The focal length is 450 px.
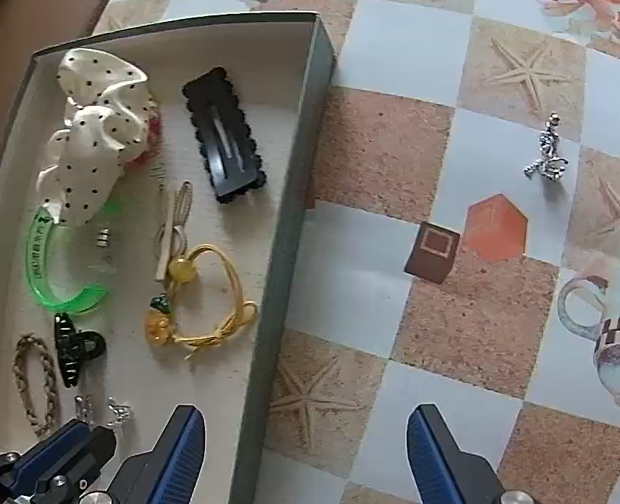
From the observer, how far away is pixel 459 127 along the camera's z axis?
20.8 centimetres

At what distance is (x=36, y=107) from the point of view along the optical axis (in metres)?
0.266

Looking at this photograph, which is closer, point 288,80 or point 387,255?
point 387,255

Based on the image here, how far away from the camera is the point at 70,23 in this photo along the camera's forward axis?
18.89 inches

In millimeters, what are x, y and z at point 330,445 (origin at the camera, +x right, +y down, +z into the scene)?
(10, 91, 199)

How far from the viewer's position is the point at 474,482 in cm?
8.0

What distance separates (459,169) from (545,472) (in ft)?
0.493

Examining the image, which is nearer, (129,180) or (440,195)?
(440,195)

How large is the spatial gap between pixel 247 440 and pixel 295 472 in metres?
0.037

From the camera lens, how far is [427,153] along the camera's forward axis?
0.210 meters

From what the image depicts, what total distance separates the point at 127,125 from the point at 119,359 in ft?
0.416

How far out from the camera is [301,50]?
224 mm

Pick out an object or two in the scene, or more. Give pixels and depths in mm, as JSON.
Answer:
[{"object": "shallow white tray", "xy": [295, 214], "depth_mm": 207}]

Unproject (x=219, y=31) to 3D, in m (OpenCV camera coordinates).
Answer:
(-0.049, -0.122, 0.223)

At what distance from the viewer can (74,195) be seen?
0.686 feet

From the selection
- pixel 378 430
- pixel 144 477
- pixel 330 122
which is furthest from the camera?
pixel 330 122

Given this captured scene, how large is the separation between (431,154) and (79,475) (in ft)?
0.738

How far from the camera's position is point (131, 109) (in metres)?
0.219
